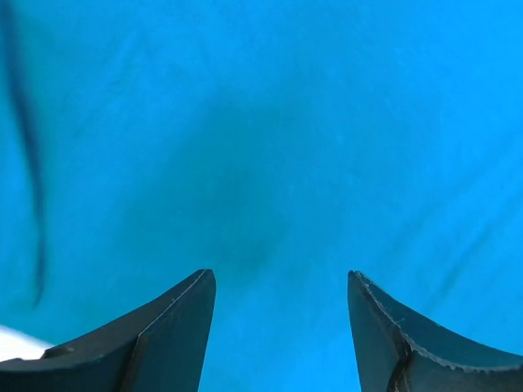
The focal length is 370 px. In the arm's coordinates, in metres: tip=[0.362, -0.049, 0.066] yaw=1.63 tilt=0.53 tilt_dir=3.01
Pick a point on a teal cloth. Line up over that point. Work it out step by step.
Teal cloth: at (280, 139)
Spot straight below the gripper: (272, 225)
Offset right in the image ≈ 0.005 m
Offset up in the image ≈ 0.048 m
Image right, in the arm's axes = (cos(yaw), sin(yaw)) = (cos(1.63), sin(1.63)) = (-0.059, 0.998)
Image up, in the arm's axes = (-sin(yaw), cos(yaw)) = (-0.998, -0.059)
Move = offset right × image right + offset up × image up = 0.005 × (-0.059, 0.998) + 0.048 × (-0.998, -0.059) = (-0.048, 0.002) m
New position = tip + move = (0.362, -0.049) + (-0.048, 0.002) = (0.314, -0.047) m
Length of the move = √((-0.048)² + 0.002²) = 0.048 m
Lined up already (within 0.02 m)? 0.048 ≥ 0.02, so no
